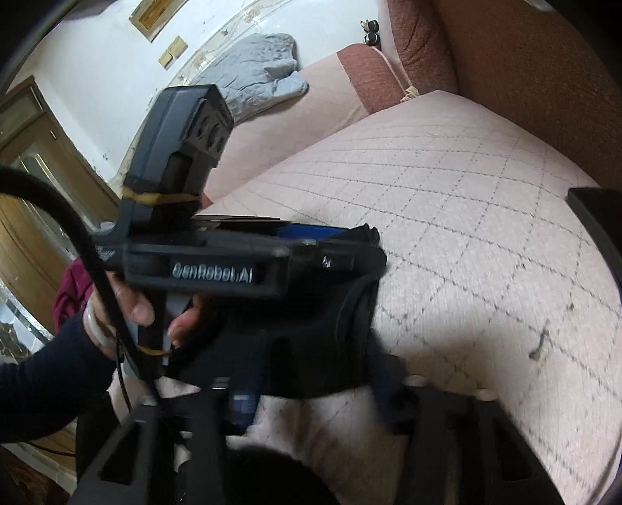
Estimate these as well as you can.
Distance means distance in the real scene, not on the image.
distance between the point at (175, 433) and the point at (463, 273)	15.0 cm.
distance from camera to the point at (427, 333)	10.2 cm.
the point at (428, 378) z-depth	8.8 cm.
lens-to-point at (329, 435) distance	9.3 cm.
the point at (352, 392) z-depth	10.4 cm.
proximity winner the point at (175, 433) vs the point at (463, 273)	The point at (175, 433).
